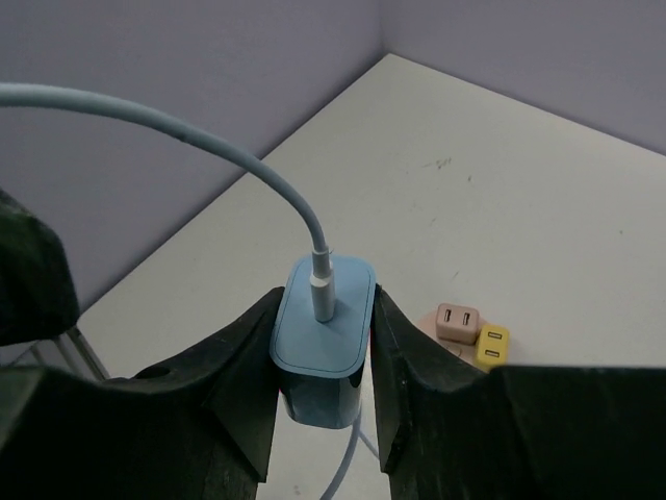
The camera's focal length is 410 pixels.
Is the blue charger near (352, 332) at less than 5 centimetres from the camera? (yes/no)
no
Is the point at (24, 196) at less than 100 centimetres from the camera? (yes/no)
yes
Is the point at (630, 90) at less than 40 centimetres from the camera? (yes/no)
no
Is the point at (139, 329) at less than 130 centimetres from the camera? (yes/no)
yes
